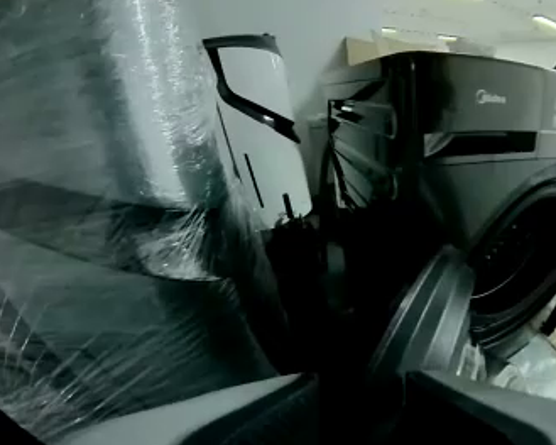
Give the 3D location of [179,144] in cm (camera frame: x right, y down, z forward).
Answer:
(-13.3, -10.3, 34.9)

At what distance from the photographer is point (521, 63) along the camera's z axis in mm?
204

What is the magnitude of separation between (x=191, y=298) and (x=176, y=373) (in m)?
0.120

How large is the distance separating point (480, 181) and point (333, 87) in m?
0.436

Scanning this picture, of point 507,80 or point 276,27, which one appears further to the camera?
point 276,27

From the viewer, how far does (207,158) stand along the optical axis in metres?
0.395

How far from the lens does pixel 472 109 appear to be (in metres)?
0.236

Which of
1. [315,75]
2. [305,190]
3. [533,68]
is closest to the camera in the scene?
[533,68]

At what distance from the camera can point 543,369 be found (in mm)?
469

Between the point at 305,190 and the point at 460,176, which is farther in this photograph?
the point at 305,190

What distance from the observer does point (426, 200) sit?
290 millimetres

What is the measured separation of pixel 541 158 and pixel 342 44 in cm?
150.6

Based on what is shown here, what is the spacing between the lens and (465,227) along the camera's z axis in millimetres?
306

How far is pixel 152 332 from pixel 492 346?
0.762 meters

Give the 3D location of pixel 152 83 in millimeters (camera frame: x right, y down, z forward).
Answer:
(-158, -166, 301)

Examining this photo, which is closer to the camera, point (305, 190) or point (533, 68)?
point (533, 68)

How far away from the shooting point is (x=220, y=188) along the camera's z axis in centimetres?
41.5

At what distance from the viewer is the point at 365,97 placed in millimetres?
386

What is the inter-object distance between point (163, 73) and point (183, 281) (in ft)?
0.871

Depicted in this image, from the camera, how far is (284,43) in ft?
4.434

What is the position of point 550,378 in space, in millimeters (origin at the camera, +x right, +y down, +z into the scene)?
(866, 523, 435)

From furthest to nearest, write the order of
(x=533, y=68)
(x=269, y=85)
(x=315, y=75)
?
(x=315, y=75), (x=269, y=85), (x=533, y=68)

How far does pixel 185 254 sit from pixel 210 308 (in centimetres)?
8.5
